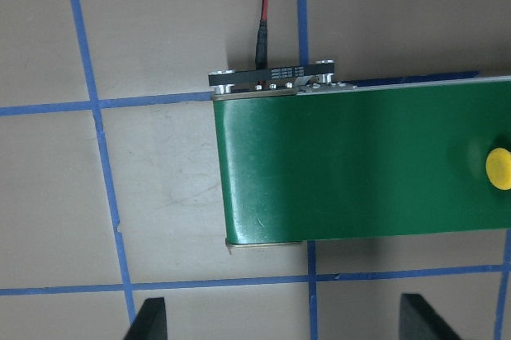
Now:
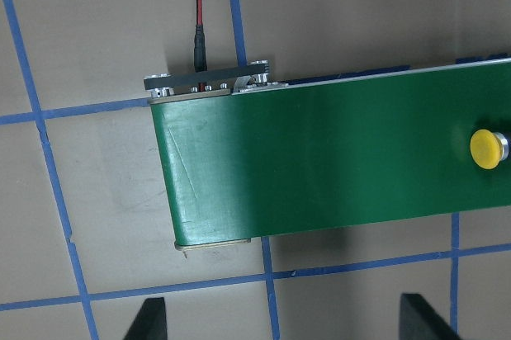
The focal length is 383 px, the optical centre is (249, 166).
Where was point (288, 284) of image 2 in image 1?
[330, 287]
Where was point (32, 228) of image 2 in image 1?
[81, 215]
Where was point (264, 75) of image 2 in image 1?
[329, 75]
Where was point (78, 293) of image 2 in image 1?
[121, 282]
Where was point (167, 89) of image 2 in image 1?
[231, 86]
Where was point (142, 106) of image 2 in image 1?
[199, 100]
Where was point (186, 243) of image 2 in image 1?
[237, 242]
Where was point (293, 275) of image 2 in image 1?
[337, 278]
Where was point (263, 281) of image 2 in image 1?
[306, 283]
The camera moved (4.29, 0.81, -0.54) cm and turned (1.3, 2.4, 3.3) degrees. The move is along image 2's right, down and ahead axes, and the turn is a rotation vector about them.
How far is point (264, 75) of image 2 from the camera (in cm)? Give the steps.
Same point in image 1: (329, 75)
Lens distortion: small
Without the rotation = (329, 75) rotated by (-1.3, -2.4, -3.3) degrees = (307, 81)
Parallax in x = 307 - 264 = 43 px
Pixels from centre = 307 - 249 = 58 px
Depth = (focal length * move right - pixels from centre * move ahead) / parallax = (383 * 4.29 - 58 * (-0.54)) / 43 = (1643.07 - (-31.32)) / 43 = 1674.39 / 43 = 38.9 cm
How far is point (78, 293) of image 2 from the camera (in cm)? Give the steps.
Same point in image 1: (121, 282)
Lens distortion: small
Without the rotation = (121, 282) rotated by (-1.3, -2.4, -3.3) degrees = (109, 301)
Parallax in x = 109 - 78 = 31 px
Pixels from centre = 109 - 249 = -140 px
Depth = (focal length * move right - pixels from centre * move ahead) / parallax = (383 * 4.29 - (-140) * (-0.54)) / 31 = (1643.07 - 75.6) / 31 = 1567.47 / 31 = 50.6 cm
